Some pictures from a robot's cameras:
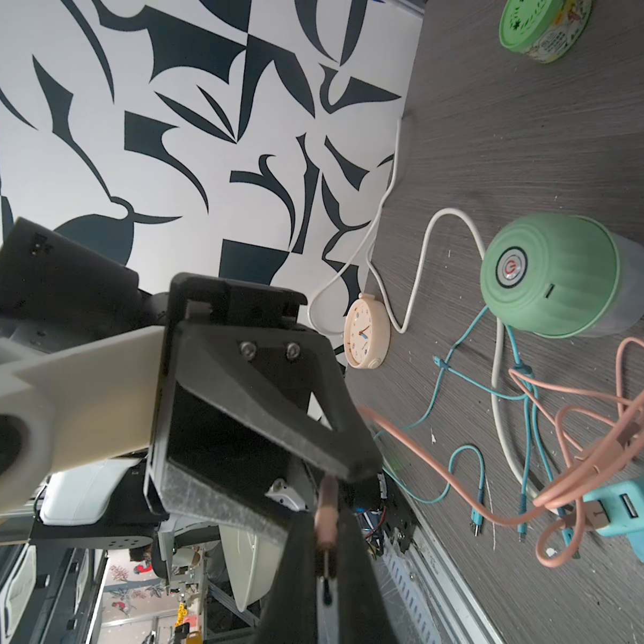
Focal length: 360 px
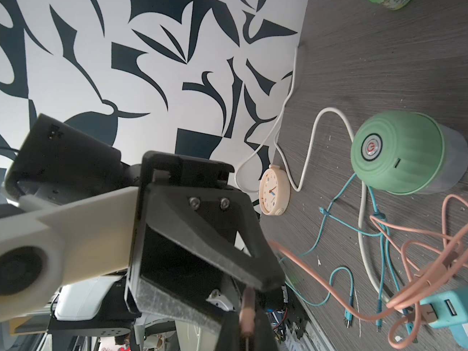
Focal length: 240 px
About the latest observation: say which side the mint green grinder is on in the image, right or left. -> Right.
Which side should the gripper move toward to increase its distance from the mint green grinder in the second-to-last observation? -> Left.
